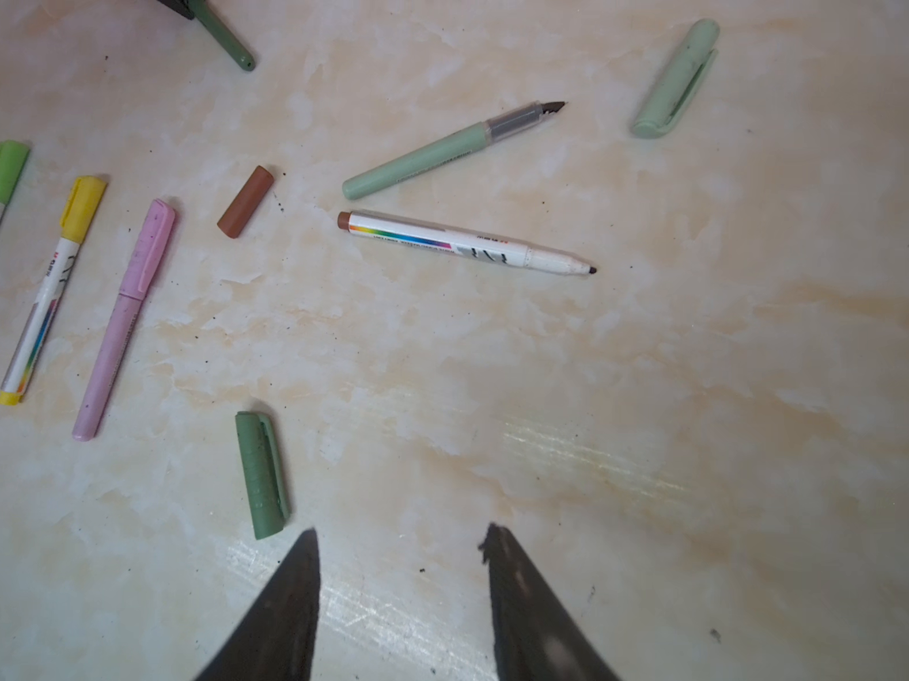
In a mirrored, selfie-style preview of this shot, which way from the dark green cap at <260, 456> is the white pen at <417, 234>: left or right? Answer in JSON.

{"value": "left"}

Suppose a hand presses on the camera-view left side of the dark green cap at <260, 456> and shoves it sideways; will the dark green cap at <260, 456> go away from the gripper or toward the gripper? Answer in JSON.

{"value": "toward the gripper"}

Shove the pink pen at <161, 214> away from the white pen at <417, 234>: does it go left or right in this picture? Answer in JSON.

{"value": "left"}

If we want the yellow-capped pen at <87, 190> and the brown cap at <245, 202> less likely to touch, which way should the brown cap at <245, 202> be nudged sideways in the picture, left or right? Answer in JSON.

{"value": "right"}

A robot computes the horizontal offset from the yellow-capped pen at <87, 190> to the brown cap at <245, 202> in image pixels, with x increasing rightward. Is that offset positive or negative? Answer in JSON.

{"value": "positive"}

